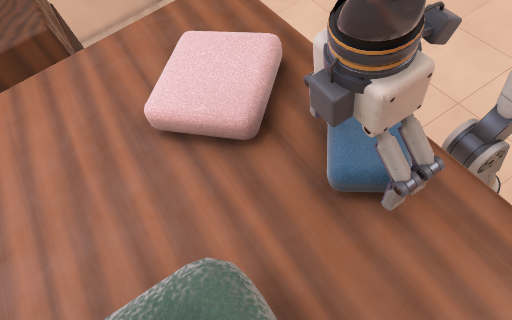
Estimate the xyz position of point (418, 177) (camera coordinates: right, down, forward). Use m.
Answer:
(0.136, 0.015, 0.308)

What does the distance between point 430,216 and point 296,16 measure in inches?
59.90

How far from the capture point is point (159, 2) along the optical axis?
1993 millimetres

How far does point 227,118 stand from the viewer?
451mm

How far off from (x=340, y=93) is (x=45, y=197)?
0.425 meters

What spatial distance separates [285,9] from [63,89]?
138.3 centimetres

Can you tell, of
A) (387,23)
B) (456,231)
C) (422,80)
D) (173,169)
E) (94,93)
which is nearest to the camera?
(387,23)

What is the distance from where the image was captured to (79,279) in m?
0.423

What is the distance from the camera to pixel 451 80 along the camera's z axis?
4.481ft

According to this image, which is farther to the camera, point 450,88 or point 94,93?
point 450,88

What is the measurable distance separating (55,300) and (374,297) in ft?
1.137

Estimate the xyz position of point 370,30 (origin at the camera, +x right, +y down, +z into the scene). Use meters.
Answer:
(0.068, -0.077, 0.219)

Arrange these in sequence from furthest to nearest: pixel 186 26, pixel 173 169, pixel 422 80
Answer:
pixel 186 26
pixel 173 169
pixel 422 80

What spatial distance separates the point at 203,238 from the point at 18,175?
30.6cm

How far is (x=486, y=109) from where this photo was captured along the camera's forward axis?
4.178 feet

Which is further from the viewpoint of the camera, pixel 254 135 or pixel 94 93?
pixel 94 93

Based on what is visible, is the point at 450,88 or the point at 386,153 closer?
the point at 386,153

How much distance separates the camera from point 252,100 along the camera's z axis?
458 mm

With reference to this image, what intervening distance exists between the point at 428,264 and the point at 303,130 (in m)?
0.212

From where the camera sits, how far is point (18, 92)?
0.628 metres

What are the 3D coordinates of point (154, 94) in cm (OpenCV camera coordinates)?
(-13.6, -8.8, 49.3)

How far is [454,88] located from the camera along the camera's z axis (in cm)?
134.4

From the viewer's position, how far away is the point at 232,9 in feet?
2.111
